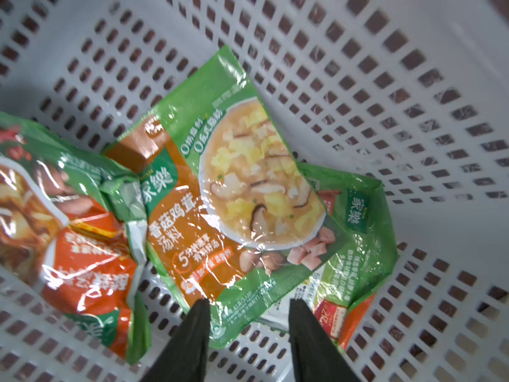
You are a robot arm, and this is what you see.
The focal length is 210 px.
fingertips to the bag near <348, 279>: 108 millimetres.
tool-frame move to the white basket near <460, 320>: Right 122 millimetres, down 31 millimetres, forward 17 millimetres.
jaw alignment to the packet near <55, 212>: Left 122 millimetres, up 15 millimetres.
